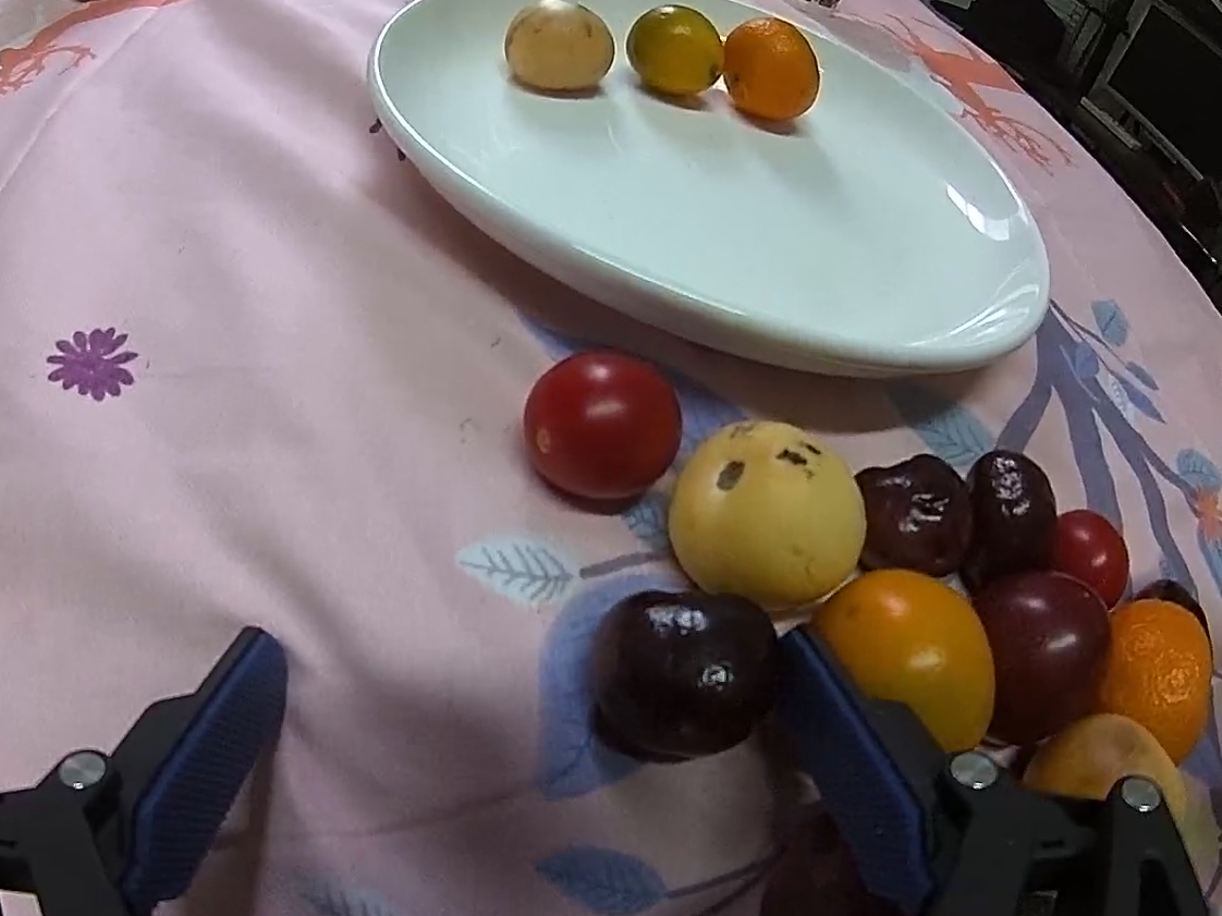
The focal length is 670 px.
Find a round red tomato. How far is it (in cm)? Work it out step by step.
Position in the image: (603, 426)
Opposite edges: (522, 428), (682, 428)
Apparent size = 682 - 522 = 160 px
Actual size: about 3.2 cm
Depth = focal length * actual size / apparent size = 670 * 3.2 / 160 = 13.4 cm
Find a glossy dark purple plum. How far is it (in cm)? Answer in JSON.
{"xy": [685, 674], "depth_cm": 10.0}
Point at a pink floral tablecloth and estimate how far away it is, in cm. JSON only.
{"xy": [146, 304], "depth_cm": 15.8}
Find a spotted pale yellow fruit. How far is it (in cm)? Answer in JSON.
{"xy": [767, 513], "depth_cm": 11.0}
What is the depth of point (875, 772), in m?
0.073
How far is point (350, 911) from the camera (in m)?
0.090
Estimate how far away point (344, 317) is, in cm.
16.4
